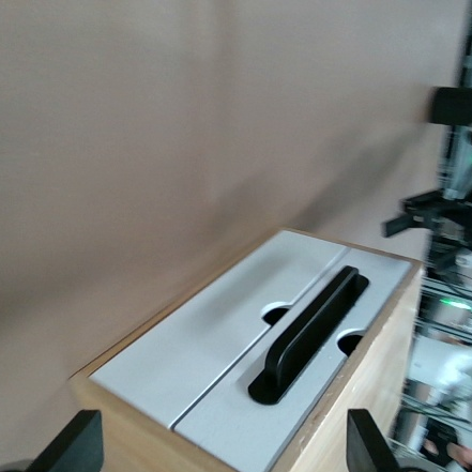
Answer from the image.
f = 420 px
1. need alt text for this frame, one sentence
A wrist camera view of a wooden box with white panels and a black handle, set against a plain pale wall.
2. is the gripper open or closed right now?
It's open, with the two dark fingers well apart at the bottom of the frame.
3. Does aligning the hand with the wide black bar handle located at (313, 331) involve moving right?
Yes.
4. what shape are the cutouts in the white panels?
They look like rounded half-circle notches.
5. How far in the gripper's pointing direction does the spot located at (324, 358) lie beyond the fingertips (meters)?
About 0.200 m.
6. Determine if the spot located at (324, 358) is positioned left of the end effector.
No.
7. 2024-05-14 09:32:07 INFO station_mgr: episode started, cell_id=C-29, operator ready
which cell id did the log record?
C-29
